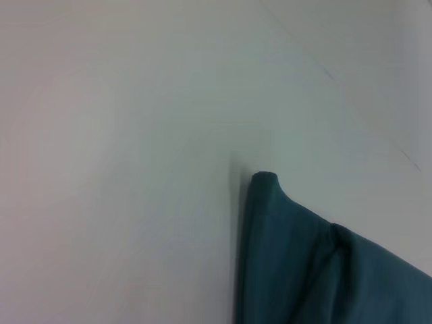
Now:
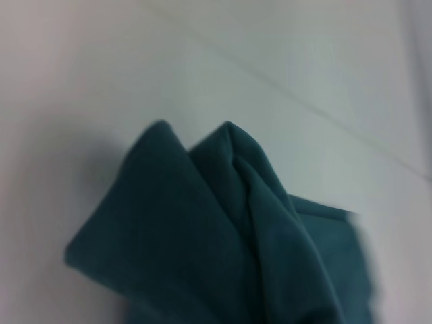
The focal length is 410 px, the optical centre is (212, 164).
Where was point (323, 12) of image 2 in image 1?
out of view
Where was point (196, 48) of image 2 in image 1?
[350, 108]
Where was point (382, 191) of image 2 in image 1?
out of view
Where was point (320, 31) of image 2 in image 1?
out of view
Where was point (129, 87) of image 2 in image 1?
[297, 125]
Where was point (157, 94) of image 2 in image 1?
[320, 140]
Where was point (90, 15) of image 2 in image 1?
[271, 51]
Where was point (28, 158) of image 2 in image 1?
[215, 165]
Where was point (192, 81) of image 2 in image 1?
[347, 137]
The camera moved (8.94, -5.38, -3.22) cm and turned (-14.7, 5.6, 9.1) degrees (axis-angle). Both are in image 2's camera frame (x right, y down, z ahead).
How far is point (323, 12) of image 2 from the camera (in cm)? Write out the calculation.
Match in image 1: out of view, so can't triangulate
Depth ≈ 64.2 cm
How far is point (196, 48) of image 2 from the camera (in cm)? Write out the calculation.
Match in image 1: (350, 108)
Lens distortion: small
Without the rotation = (350, 108) rotated by (14.7, -5.6, -9.1) degrees = (296, -22)
Parallax in x = 296 − 196 = 100 px
Pixels from centre = 296 − 212 = 84 px
Depth = (focal length × move right − pixels from centre × move ahead) / parallax = (410 × 8.94 − 84 × (-3.22)) / 100 = (3665.4 − (-270.48)) / 100 = 3935.88 / 100 = 39.4 cm
